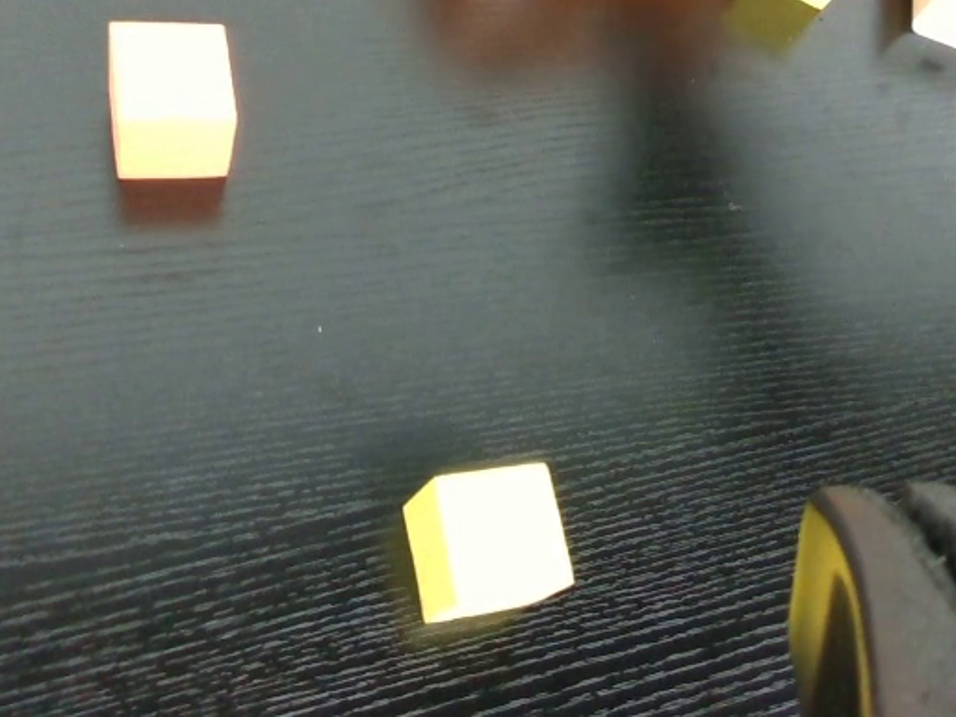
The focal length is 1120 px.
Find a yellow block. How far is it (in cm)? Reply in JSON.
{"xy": [485, 526], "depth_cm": 31.7}
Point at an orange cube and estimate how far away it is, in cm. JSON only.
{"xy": [171, 95], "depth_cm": 35.4}
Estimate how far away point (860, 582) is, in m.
0.09
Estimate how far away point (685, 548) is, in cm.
37.1
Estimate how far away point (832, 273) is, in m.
0.44
